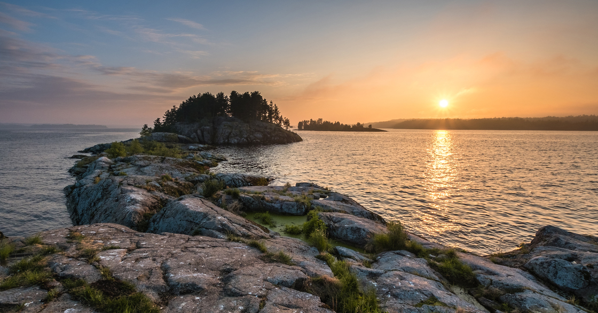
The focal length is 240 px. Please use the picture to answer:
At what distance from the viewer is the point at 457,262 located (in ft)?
33.3

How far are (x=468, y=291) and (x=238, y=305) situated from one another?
8.27 meters

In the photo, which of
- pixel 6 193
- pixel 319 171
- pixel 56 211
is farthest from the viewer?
pixel 319 171

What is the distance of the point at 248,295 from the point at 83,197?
17461mm

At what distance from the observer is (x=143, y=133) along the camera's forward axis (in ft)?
239

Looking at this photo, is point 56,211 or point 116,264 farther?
point 56,211

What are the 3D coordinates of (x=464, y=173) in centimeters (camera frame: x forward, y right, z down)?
(3952, 2611, 275)

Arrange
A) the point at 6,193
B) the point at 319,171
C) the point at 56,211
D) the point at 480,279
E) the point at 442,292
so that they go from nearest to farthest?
1. the point at 442,292
2. the point at 480,279
3. the point at 56,211
4. the point at 6,193
5. the point at 319,171

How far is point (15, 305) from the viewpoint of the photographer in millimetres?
4474

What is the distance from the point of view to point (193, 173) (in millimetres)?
25124

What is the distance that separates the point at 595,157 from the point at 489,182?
156ft

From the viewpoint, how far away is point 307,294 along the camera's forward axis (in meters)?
6.20

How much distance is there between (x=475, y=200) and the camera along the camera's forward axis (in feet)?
82.2

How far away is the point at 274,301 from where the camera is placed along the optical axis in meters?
5.55

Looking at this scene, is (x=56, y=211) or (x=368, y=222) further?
(x=56, y=211)

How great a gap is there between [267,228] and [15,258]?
30.0 ft

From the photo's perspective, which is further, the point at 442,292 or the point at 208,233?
the point at 208,233

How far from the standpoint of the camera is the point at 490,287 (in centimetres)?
856

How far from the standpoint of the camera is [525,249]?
13.1 m

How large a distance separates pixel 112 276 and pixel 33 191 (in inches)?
1098

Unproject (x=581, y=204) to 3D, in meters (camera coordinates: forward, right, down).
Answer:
(23.21, 25.88, 4.45)

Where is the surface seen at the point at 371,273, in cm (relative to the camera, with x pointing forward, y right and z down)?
(847, 250, 409)

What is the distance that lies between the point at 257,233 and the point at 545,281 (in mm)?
11525
